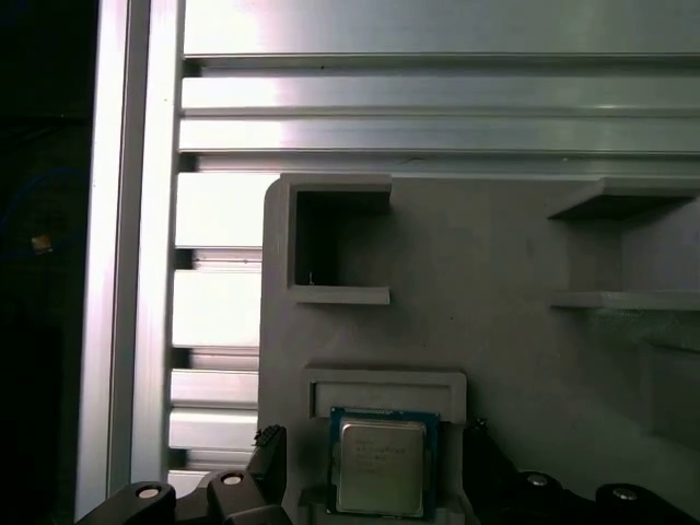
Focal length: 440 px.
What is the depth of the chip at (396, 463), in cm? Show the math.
True span ≈ 3.5 cm
Endpoints: (331, 460), (434, 466)
Span in the image = sqrt((434 - 331)^2 + (466 - 460)^2) = 103 px
Depth = focal length * true span / span in the image = 440 * 3.5 / 103 = 15.0 cm
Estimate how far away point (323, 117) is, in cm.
17.6
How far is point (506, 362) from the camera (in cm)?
16.0
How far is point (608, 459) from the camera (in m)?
0.156
